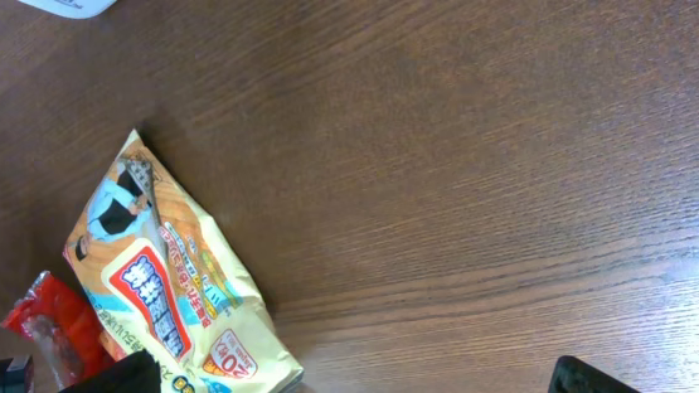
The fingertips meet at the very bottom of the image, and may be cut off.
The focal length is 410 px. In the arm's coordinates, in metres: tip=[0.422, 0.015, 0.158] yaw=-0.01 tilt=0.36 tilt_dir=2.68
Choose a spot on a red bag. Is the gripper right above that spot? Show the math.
Red bag: at (52, 319)
Going straight down, the gripper lands at: (443, 214)
Error right in the picture ≈ -0.303 m
Error up in the picture ≈ -0.105 m
Picture right, in the arm's axes = (cos(yaw), sin(yaw)) = (cos(-0.01), sin(-0.01)) = (1.000, -0.010)
Picture up, in the arm's axes = (-sin(yaw), cos(yaw)) = (0.010, 1.000)
Move = error right × picture right + error up × picture up = -0.303 × (1.000, -0.010) + (-0.105) × (0.010, 1.000) = (-0.304, -0.102) m
Goal = tip + move = (0.422, 0.015) + (-0.304, -0.102) = (0.118, -0.087) m
Length of the move = √((-0.304)² + (-0.102)²) = 0.321 m
Lined up (within 0.02 m)? 0.321 ≥ 0.02, so no
